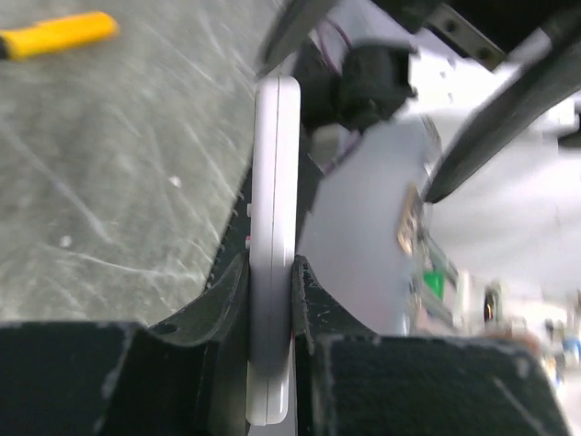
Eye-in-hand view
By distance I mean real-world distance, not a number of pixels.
As the crow flies, the spot at (163,114) to the spot at (153,278) is 6 in.
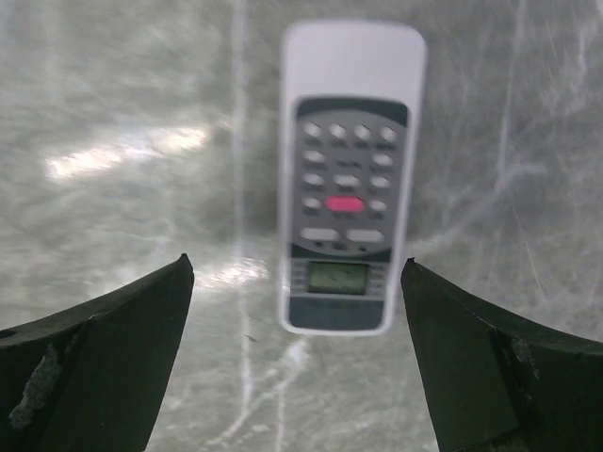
As the crow flies, the spot at (378,51) to the spot at (60,93) is 5 in.
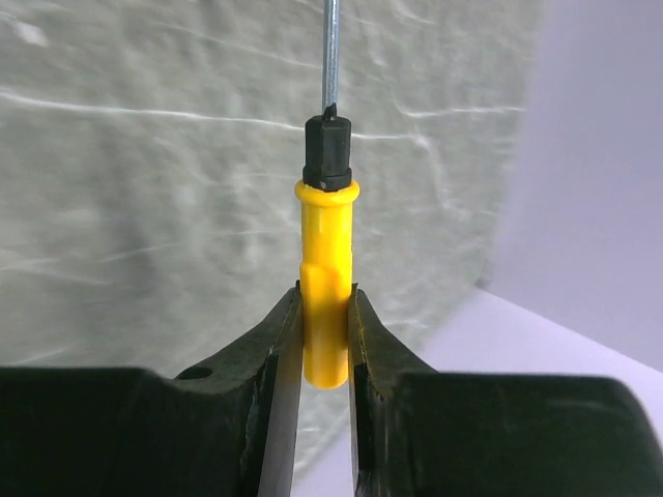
As the crow flies, the spot at (518,203) to the spot at (18,112) is 27 in.
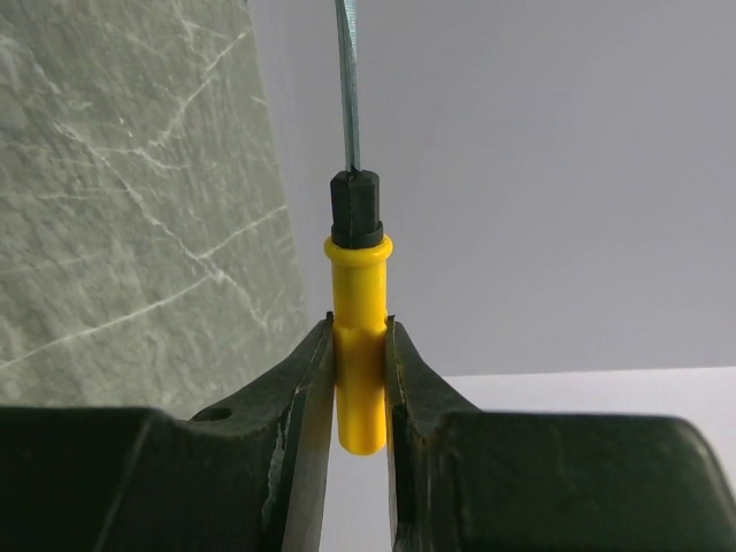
As the crow flies, the spot at (330,152) to the spot at (44,392) is 20 in.
